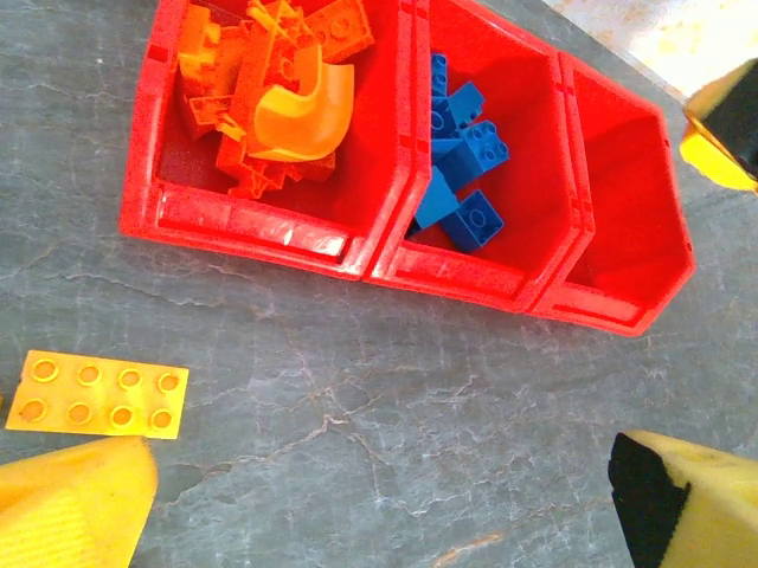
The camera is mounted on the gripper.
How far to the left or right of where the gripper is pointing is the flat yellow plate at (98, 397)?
Should be 11.9 centimeters left.
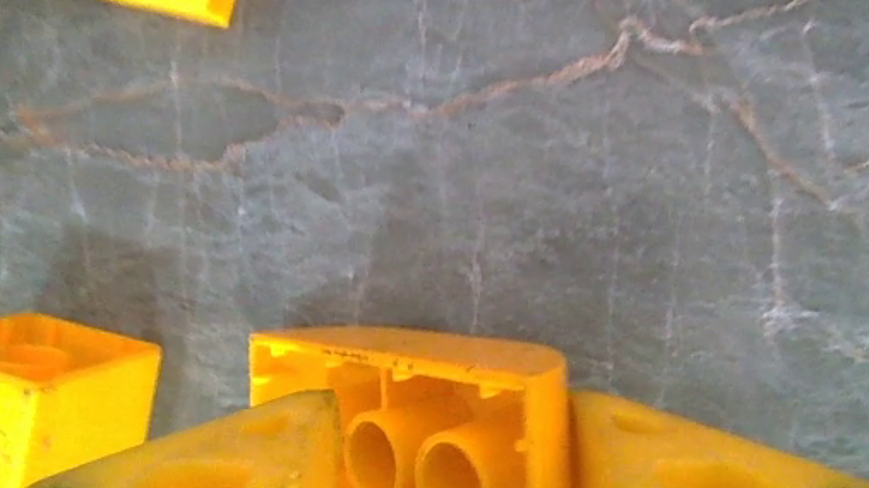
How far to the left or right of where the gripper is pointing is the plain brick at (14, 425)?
Should be 6.6 centimeters left.
